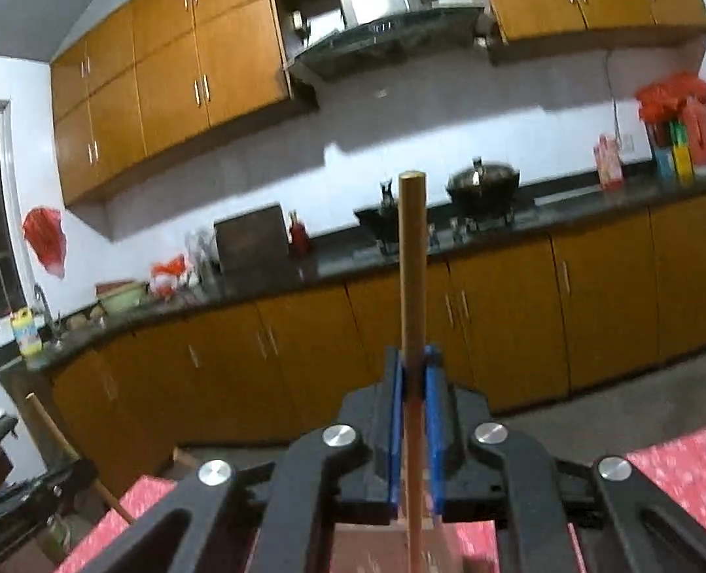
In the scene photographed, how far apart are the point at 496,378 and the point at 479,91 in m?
1.32

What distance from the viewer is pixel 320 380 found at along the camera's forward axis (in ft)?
5.29

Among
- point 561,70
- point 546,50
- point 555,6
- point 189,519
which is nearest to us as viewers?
point 189,519

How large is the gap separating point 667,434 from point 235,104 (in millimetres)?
2155

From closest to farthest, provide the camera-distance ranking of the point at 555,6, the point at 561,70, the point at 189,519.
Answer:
the point at 189,519, the point at 555,6, the point at 561,70

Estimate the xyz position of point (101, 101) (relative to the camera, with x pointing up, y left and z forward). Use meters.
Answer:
(0.974, 1.453, 1.744)

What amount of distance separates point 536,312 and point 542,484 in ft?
4.74

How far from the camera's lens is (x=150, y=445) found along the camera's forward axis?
169.4cm

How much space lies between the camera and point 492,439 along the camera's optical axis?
0.239 feet

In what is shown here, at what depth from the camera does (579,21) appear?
1191 millimetres

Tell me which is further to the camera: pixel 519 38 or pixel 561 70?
pixel 561 70

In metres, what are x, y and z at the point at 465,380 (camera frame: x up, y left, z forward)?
(-0.369, -0.427, 1.486)

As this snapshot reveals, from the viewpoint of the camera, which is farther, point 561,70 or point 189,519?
point 561,70

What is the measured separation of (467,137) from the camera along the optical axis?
176.9cm

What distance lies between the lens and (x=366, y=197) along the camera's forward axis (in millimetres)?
1949

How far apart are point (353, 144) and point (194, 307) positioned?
1.07 m

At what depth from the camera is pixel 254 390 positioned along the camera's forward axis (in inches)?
66.83

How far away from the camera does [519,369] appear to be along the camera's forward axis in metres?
1.43

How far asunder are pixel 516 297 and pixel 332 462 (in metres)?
1.41

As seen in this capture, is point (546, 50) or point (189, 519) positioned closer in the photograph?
point (189, 519)

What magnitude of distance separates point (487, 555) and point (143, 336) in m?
1.84

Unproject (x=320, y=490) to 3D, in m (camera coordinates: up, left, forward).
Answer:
(-0.036, 0.007, 0.065)

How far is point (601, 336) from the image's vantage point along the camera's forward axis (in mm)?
1328
